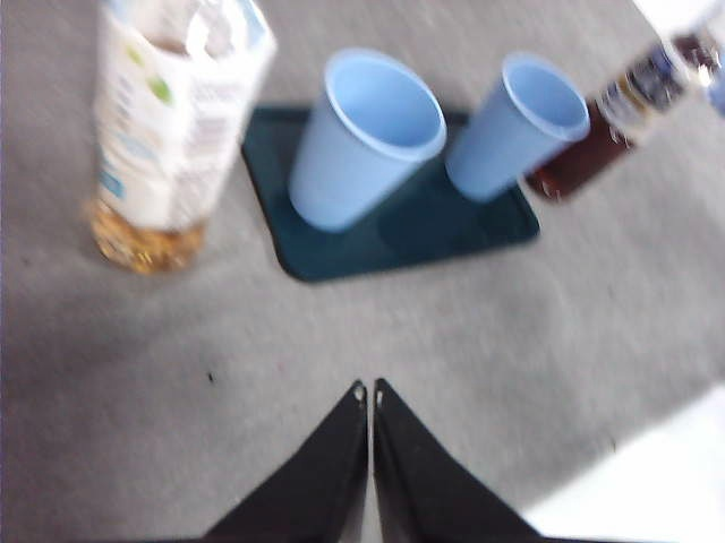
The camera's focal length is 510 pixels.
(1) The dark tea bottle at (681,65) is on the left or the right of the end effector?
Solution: right
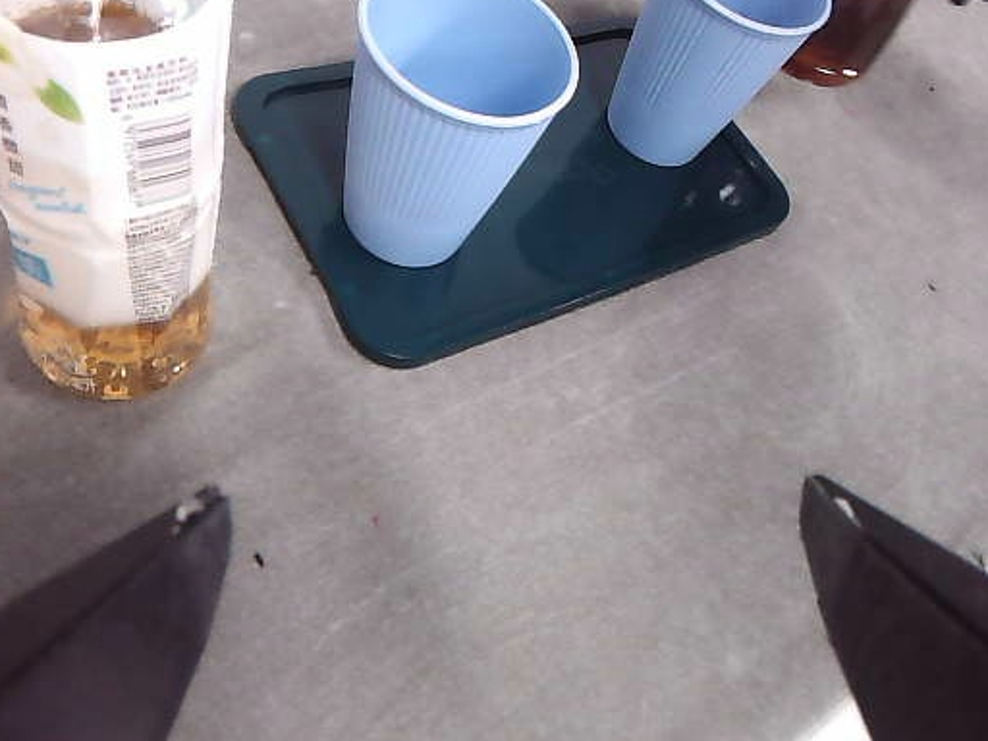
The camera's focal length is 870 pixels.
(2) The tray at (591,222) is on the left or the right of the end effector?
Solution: right
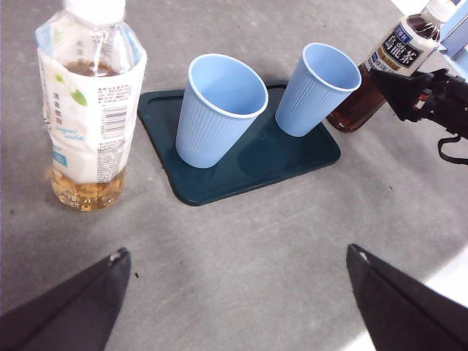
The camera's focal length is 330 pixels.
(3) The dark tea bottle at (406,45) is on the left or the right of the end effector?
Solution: right
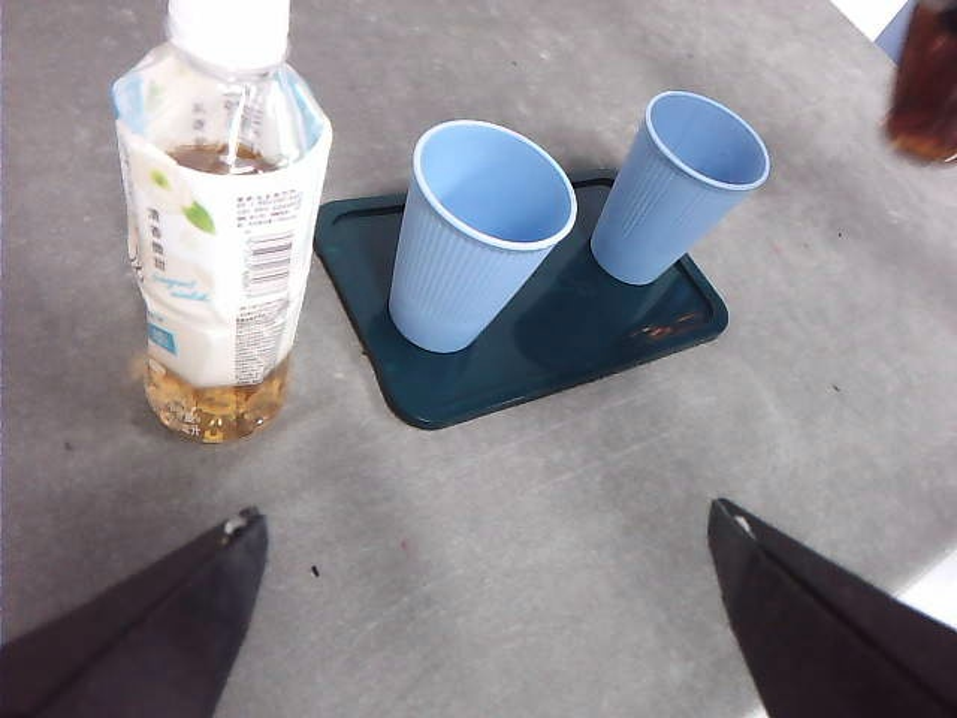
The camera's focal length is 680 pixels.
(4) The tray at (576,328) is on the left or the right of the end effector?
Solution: right
